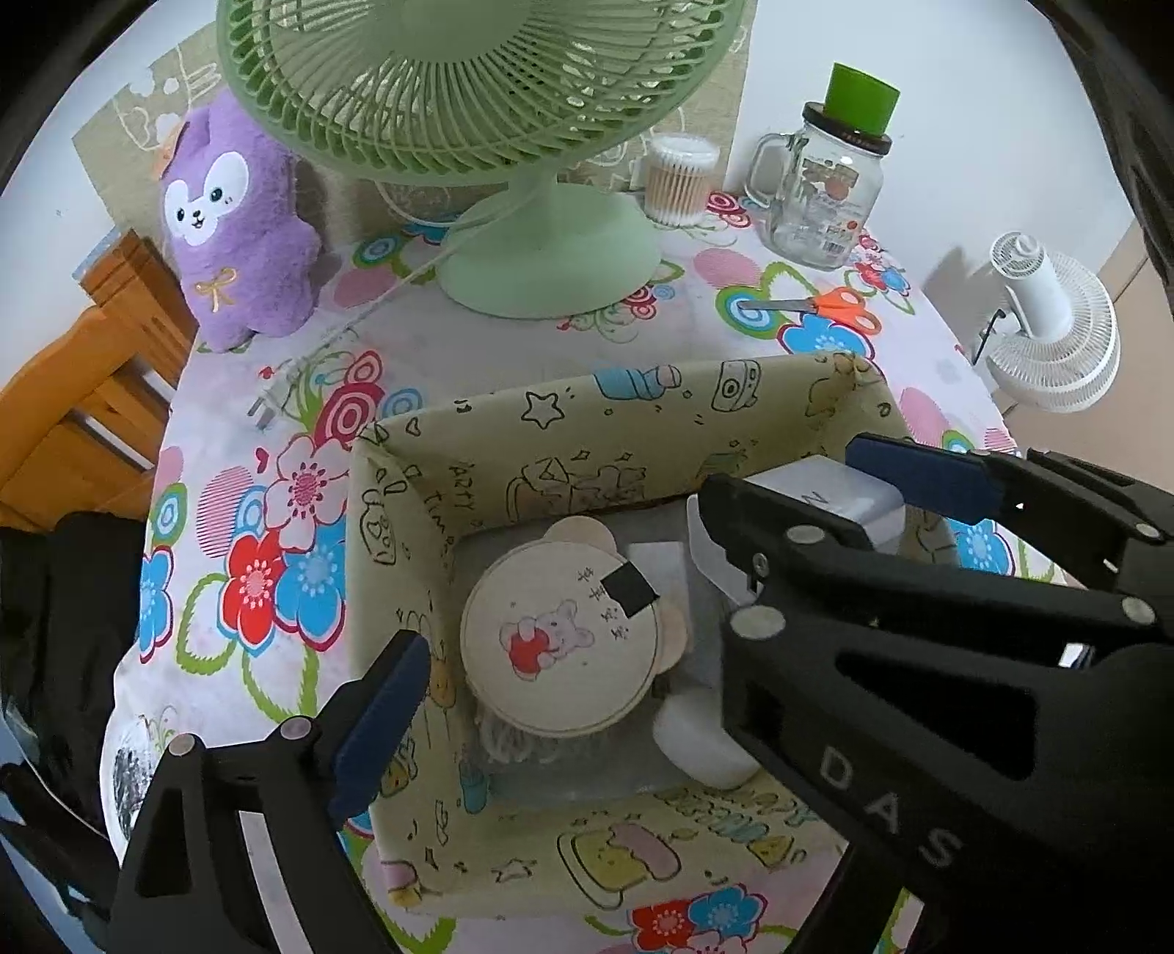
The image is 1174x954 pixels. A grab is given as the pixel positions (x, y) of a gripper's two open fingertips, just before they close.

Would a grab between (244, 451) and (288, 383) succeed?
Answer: No

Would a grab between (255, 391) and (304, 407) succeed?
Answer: Yes

